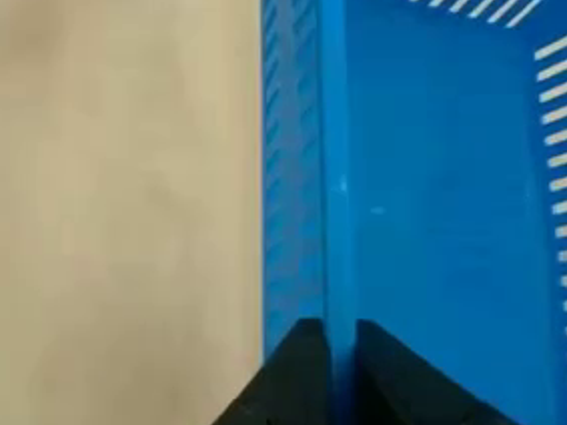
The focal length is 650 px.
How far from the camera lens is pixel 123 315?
11.21 inches

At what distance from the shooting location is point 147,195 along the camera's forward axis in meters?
0.31

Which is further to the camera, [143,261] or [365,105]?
[143,261]

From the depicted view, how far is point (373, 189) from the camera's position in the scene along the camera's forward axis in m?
0.18

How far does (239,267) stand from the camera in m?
0.32

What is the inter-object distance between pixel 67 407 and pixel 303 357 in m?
0.20

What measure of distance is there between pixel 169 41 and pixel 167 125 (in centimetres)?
5.3

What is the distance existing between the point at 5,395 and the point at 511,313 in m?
0.19

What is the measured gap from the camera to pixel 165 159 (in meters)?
0.33

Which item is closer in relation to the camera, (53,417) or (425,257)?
(425,257)

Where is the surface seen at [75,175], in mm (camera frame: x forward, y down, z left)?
(303, -17, 98)

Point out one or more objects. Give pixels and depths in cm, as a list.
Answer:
- blue basket (317, 281): 10.6 cm

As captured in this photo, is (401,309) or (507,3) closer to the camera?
(401,309)

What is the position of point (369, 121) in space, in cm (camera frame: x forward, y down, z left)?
(18.2, -2.5, -2.4)

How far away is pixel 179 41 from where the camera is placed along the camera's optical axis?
1.173ft

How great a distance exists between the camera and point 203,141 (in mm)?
337

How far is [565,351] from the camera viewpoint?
187 mm
